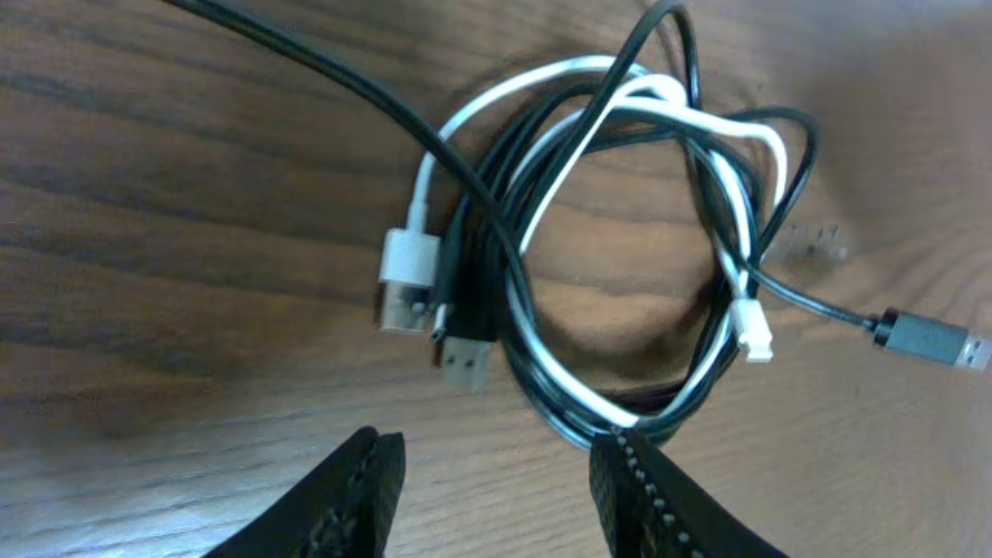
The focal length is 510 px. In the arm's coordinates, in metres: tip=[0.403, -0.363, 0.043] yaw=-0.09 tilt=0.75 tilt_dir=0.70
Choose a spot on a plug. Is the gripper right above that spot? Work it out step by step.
Plug: pixel (408, 268)
Where the gripper would land: (399, 412)
Gap right in the picture ≈ 0.000 m
Gap up in the picture ≈ 0.038 m
Picture right, in the arm's axes = (cos(yaw), sin(yaw)) = (cos(-0.09), sin(-0.09)) = (0.996, -0.090)
Picture up, in the arm's axes = (-sin(yaw), cos(yaw)) = (0.090, 0.996)
Move = gap right · picture right + gap up · picture up = 0.000 · (0.996, -0.090) + 0.038 · (0.090, 0.996) = (0.003, 0.038) m
Goal = tip + move = (0.403, -0.363) + (0.003, 0.038) = (0.406, -0.325) m
Length of the move = √(0.003² + 0.038²) = 0.038 m
Lined up (within 0.02 m)? 0.038 ≥ 0.02, so no
